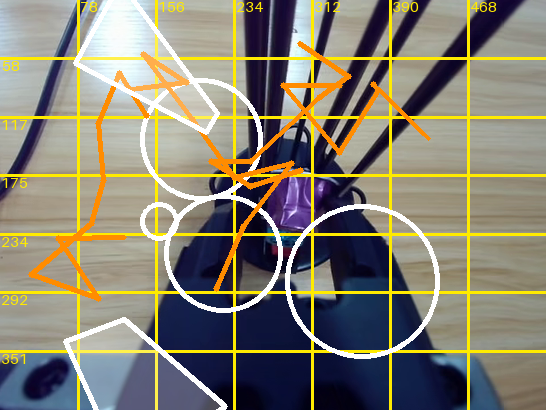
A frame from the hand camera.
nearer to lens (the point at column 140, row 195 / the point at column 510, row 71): The point at column 140, row 195
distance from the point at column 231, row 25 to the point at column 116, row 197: 19.7 cm
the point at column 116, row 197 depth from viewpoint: 20.8 cm
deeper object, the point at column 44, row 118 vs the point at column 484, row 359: The point at column 44, row 118
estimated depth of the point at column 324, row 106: 24.8 cm
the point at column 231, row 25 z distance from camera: 26.7 cm
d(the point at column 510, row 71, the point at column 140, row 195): 39.2 cm
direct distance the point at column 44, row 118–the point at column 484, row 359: 40.1 cm
